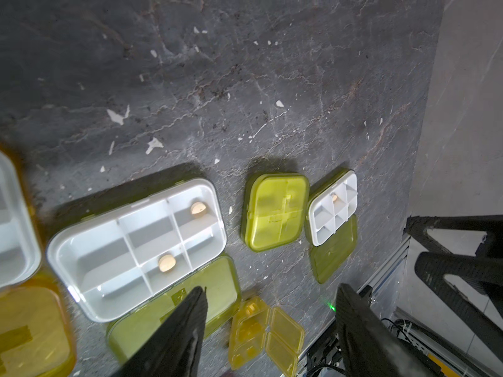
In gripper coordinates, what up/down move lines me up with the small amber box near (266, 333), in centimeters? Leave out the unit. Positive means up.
-15.6
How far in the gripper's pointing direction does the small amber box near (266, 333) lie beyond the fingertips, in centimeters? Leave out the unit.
7.2
